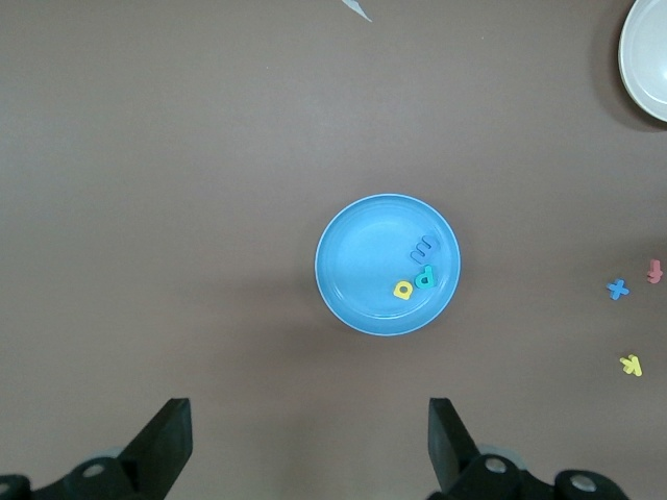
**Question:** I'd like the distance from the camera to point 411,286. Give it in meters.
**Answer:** 0.568

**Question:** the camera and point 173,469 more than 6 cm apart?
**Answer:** yes

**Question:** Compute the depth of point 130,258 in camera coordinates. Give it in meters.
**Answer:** 0.573

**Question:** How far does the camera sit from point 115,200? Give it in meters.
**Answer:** 0.559

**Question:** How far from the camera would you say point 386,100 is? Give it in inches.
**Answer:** 21.1

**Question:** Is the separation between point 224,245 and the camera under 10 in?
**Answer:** no

